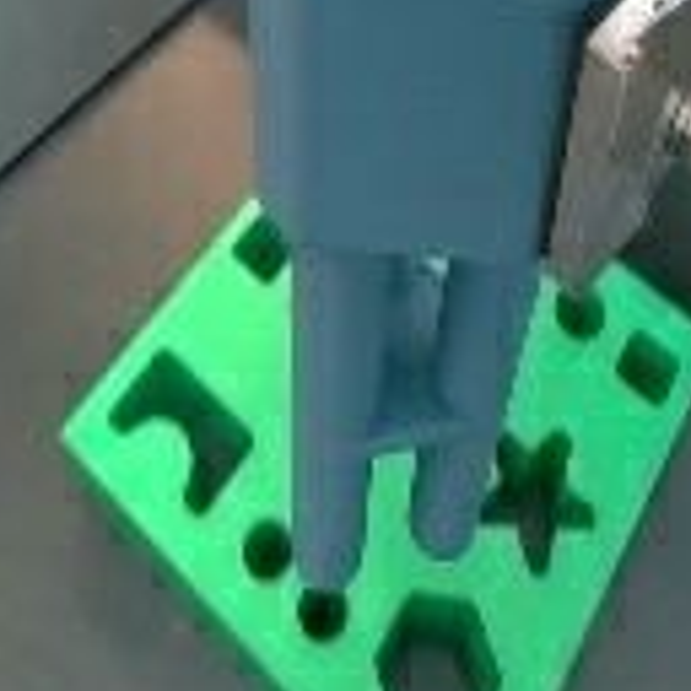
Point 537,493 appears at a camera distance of 432 millimetres.
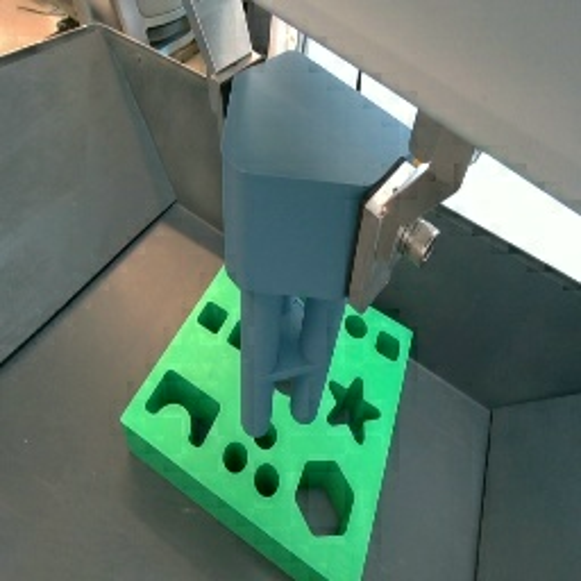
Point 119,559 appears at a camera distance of 305 millimetres.
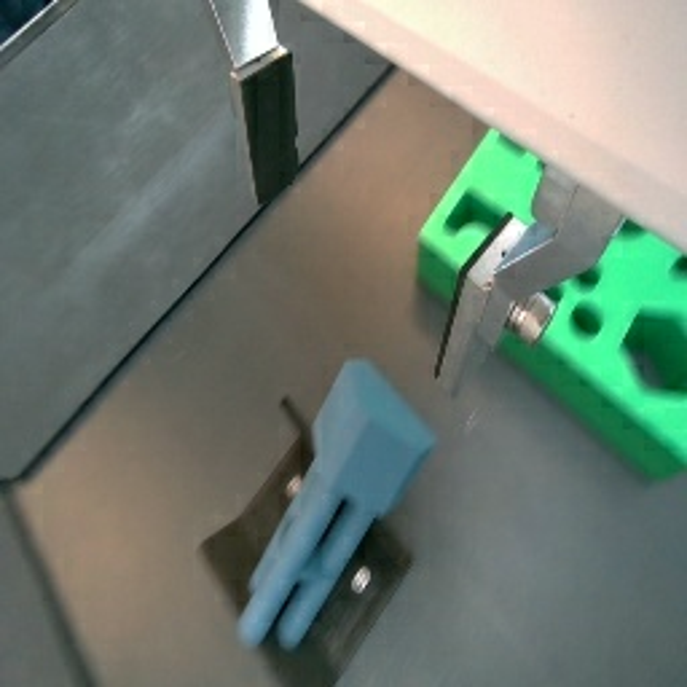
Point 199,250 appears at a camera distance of 422 millimetres.
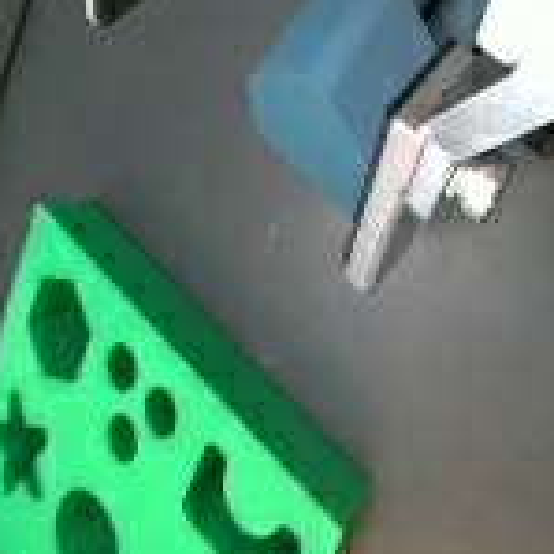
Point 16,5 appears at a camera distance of 396 millimetres.
